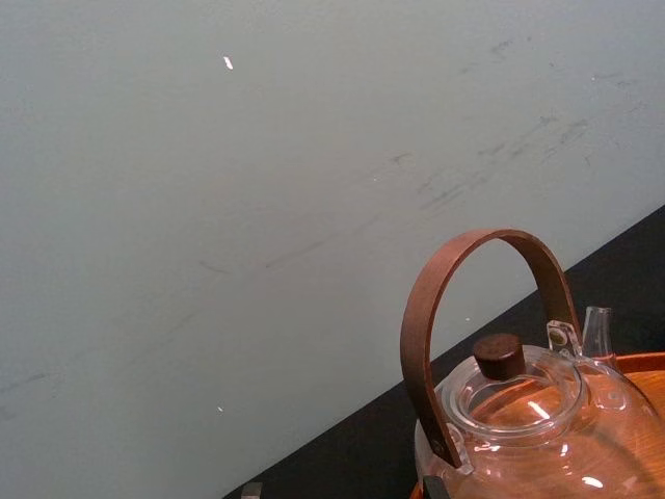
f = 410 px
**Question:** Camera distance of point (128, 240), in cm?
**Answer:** 35.8

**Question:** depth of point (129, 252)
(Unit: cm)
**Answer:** 36.0

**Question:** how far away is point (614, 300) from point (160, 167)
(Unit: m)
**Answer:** 0.428

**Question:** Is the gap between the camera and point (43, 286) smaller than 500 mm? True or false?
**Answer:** True.

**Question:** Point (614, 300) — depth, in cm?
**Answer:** 38.0

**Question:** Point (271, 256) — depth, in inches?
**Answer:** 15.3

